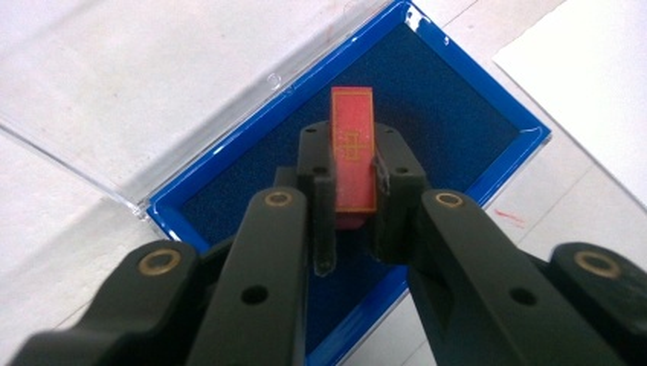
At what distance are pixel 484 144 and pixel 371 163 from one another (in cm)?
5.9

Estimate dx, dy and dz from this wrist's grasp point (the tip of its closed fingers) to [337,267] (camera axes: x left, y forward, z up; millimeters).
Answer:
(0, 6, -34)

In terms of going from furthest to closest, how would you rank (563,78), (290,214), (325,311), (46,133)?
(563,78)
(46,133)
(325,311)
(290,214)

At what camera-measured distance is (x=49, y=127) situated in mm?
132

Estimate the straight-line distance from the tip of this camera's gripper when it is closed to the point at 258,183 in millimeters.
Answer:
30

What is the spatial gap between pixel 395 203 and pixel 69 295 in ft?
0.397

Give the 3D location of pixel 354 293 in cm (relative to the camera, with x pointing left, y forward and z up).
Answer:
(-1.1, 11.2, -3.7)

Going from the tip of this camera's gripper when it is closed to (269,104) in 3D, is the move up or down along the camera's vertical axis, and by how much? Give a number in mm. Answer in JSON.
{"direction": "up", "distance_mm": 24}

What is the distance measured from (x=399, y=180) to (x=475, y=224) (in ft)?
0.067

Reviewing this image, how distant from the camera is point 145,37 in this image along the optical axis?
5.62 inches

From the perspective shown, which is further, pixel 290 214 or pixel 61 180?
pixel 61 180

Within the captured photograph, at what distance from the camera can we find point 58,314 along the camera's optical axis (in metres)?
0.117

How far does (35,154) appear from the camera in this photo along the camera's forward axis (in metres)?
0.129

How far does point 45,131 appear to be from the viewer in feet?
0.430

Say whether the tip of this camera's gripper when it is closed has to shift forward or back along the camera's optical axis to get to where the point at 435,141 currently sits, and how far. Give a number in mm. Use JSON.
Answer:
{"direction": "forward", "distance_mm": 19}

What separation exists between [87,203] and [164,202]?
3.9 cm

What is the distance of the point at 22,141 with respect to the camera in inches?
5.10

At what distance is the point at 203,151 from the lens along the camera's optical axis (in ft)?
0.381

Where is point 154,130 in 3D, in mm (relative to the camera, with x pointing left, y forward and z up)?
(69, 134, 22)

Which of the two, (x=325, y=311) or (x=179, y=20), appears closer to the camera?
(x=325, y=311)

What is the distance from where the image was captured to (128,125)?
13.4cm

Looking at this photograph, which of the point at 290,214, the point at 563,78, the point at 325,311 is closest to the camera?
the point at 290,214

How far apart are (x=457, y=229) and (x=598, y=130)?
131mm

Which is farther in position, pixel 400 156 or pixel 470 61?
pixel 470 61

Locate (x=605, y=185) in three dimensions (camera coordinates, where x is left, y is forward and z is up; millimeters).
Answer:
(-123, 143, -1)

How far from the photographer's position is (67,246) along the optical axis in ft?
0.402

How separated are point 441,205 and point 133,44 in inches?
5.63
